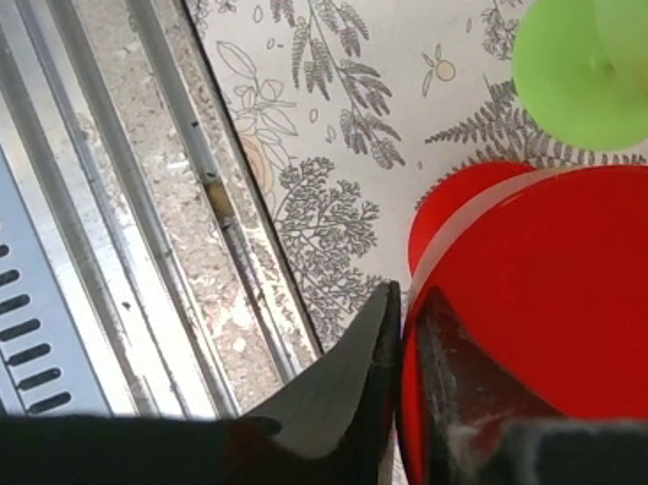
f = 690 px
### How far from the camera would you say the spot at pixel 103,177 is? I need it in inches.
11.7in.

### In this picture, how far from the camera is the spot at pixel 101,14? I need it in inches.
11.5in.

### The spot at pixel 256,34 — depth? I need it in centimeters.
28.8cm.

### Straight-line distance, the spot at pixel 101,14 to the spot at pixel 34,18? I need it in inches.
1.1in.

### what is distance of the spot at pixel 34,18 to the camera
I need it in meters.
0.295m.

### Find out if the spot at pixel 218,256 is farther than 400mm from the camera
No.

